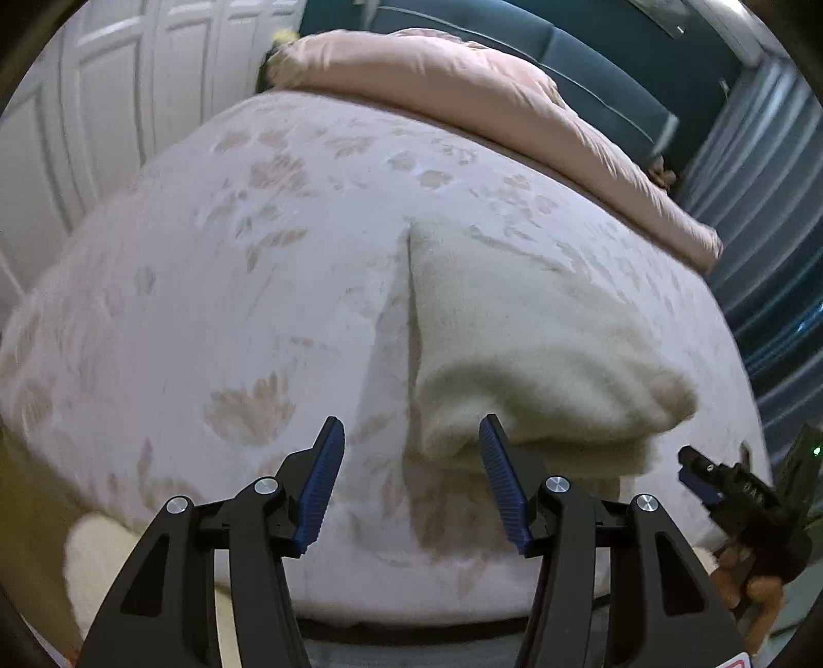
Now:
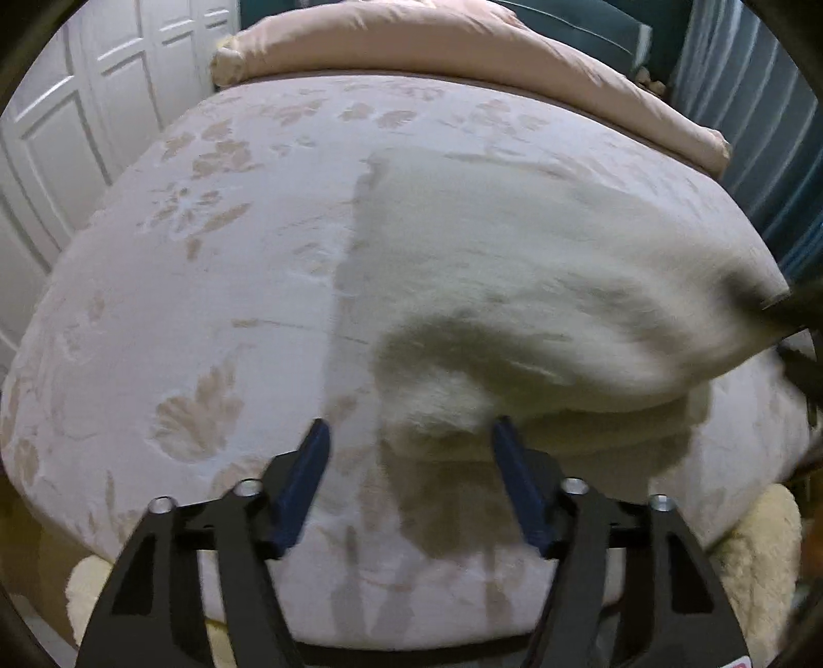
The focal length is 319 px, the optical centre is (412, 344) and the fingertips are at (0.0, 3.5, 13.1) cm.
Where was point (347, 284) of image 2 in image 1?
[388, 329]
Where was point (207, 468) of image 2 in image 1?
[254, 454]
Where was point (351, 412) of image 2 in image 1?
[380, 429]
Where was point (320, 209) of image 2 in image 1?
[367, 255]
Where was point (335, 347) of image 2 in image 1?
[375, 377]
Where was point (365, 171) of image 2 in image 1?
[406, 227]
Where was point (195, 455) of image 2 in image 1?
[247, 439]
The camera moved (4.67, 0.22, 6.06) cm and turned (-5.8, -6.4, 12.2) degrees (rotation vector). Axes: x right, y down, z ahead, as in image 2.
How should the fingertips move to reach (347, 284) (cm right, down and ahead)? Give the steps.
In image 1: (388, 329)
Lens distortion: small
Corrected for the turn = (388, 329) rotated by (5.8, 6.4, -12.2) degrees = (417, 298)
Disparity in x = 417 - 347 = 70 px
Pixels from centre = 417 - 412 = 5 px
Depth = (focal length × move right - pixels from centre × move ahead) / disparity = (319 × 4.67 - 5 × 6.06) / 70 = (1489.73 - 30.3) / 70 = 1459.43 / 70 = 20.8 cm
Right of the camera ≈ -4.4 cm
Down from the camera ≈ -4.0 cm
Offset = (right, down, depth) - fingertips = (-4.4, -4.0, 20.8) - (0.0, 3.5, 13.1) = (-4.4, -7.5, 7.7) cm
Between the fingers? no
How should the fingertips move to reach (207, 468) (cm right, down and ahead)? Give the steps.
In image 1: (254, 454)
Lens distortion: too large to triangulate
Estimated depth ≈ 13.8 cm
Right of the camera ≈ -11.3 cm
Down from the camera ≈ 6.9 cm
Offset = (right, down, depth) - fingertips = (-11.3, 6.9, 13.8) - (0.0, 3.5, 13.1) = (-11.3, 3.4, 0.7) cm
Between the fingers? no
